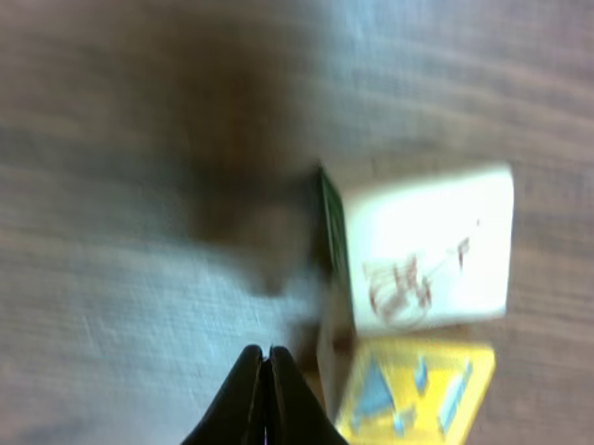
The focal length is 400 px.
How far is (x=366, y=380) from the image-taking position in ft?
0.29

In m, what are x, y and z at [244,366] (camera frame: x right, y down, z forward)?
(-0.011, 0.029, 0.080)

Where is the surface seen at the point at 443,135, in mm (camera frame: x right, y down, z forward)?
(35, -21, 99)

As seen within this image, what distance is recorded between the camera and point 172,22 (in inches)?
3.30

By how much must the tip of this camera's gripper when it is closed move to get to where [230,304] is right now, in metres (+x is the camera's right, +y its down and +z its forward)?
(-0.010, -0.011, 0.016)

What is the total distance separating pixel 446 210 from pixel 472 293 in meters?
0.02

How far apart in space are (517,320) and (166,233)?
0.10 meters

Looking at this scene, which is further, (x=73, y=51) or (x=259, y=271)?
(x=259, y=271)

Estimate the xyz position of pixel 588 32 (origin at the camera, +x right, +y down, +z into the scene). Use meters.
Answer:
(0.064, -0.042, 0.093)

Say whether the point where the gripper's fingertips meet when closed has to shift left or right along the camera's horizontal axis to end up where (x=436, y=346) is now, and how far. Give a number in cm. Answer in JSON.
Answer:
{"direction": "right", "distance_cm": 3.7}

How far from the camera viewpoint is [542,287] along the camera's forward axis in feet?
0.39

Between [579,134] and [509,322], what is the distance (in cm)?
5.4

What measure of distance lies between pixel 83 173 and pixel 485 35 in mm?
98

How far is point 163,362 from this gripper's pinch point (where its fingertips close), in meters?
0.04

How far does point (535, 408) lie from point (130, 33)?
0.16m

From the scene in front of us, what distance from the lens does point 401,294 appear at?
0.08 meters

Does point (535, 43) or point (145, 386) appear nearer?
point (535, 43)

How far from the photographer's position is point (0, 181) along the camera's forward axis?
0.303 feet

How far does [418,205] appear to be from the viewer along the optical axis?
77 millimetres

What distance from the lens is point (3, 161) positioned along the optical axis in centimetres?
9.1

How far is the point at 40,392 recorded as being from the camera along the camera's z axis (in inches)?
4.60

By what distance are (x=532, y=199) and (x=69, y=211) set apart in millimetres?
118

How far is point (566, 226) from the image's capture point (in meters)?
0.11

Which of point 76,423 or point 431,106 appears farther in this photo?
point 76,423

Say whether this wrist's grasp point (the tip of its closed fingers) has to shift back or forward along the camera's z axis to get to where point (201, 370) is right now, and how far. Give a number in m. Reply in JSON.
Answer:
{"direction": "forward", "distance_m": 0.024}
